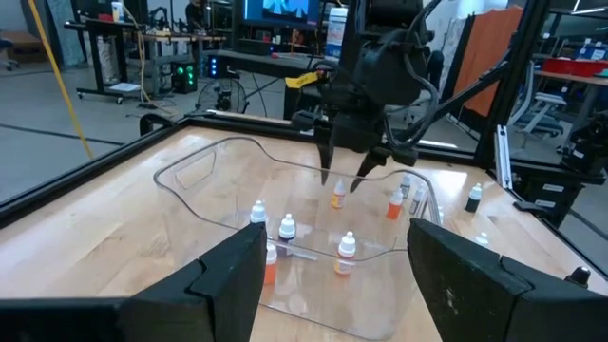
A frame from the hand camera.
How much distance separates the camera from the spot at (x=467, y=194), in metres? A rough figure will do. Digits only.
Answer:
0.58
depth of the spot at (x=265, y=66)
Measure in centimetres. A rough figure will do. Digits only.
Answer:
116
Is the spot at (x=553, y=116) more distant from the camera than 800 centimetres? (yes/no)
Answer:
no
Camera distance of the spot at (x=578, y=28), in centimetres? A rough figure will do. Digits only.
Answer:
361
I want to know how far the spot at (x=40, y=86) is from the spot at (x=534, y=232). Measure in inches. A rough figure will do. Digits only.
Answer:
213
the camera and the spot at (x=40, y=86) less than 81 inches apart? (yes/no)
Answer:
no
